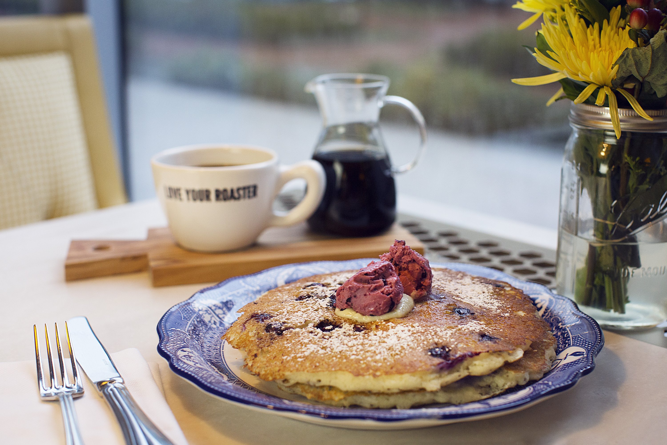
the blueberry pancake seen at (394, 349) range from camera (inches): 19
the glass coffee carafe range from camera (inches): 30
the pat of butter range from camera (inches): 20
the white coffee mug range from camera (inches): 27
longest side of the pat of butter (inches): 2
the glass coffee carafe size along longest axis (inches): 6
